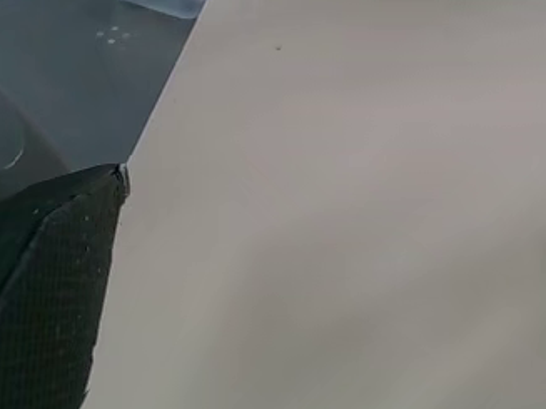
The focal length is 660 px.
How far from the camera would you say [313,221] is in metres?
0.18

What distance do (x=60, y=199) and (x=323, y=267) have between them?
0.10 metres

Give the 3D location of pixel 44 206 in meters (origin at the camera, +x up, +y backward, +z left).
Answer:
(0.000, -0.078, 0.026)

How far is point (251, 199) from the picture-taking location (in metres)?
0.19

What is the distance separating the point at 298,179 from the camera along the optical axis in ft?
0.64

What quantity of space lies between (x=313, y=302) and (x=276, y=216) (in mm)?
29

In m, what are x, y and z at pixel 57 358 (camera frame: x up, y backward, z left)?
(-0.017, -0.077, 0.024)

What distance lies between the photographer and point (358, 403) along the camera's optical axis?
5.81 inches

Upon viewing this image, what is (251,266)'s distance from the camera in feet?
0.56

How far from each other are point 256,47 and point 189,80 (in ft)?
0.11

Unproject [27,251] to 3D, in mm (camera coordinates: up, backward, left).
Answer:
(-5, -70, 25)

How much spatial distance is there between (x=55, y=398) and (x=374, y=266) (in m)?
0.11

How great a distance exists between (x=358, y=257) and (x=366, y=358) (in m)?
0.03

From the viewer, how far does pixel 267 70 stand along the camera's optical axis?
234 millimetres

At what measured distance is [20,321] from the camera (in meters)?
0.07

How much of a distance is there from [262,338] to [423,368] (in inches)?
1.47

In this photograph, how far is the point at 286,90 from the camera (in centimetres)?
22.7

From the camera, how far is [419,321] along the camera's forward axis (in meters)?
0.16
